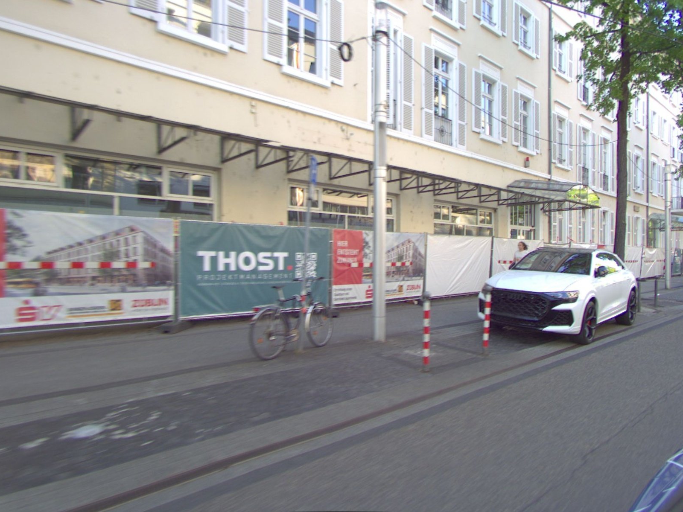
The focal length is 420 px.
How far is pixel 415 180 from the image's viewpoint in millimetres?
12961

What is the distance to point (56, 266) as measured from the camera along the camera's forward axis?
6636mm

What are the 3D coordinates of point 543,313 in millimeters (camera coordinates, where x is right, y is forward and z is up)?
(3563, 7512, -980)

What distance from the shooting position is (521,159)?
1728 cm

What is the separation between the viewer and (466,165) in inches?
581

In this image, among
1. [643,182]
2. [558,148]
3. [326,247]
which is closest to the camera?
[326,247]

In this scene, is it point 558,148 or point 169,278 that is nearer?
point 169,278

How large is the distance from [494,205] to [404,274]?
6532 mm

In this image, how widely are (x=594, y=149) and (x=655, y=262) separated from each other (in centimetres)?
949

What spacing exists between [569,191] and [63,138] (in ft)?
58.1

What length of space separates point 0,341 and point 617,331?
11123mm

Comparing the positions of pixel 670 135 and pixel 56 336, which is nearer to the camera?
pixel 56 336

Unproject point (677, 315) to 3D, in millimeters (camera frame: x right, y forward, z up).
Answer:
(8696, 11001, -1484)

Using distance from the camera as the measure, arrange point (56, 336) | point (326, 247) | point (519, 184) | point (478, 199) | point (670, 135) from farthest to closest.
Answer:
1. point (670, 135)
2. point (519, 184)
3. point (478, 199)
4. point (326, 247)
5. point (56, 336)

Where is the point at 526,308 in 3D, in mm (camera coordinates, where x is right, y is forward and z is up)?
(3307, 7606, -905)

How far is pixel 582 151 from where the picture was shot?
2110 centimetres

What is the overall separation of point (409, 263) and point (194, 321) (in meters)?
5.92

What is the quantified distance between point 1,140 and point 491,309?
8193mm

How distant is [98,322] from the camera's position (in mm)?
7380

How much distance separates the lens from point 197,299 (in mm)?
8038

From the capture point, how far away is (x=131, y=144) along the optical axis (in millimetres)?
7817

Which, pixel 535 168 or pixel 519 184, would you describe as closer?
pixel 519 184

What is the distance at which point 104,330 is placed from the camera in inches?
294
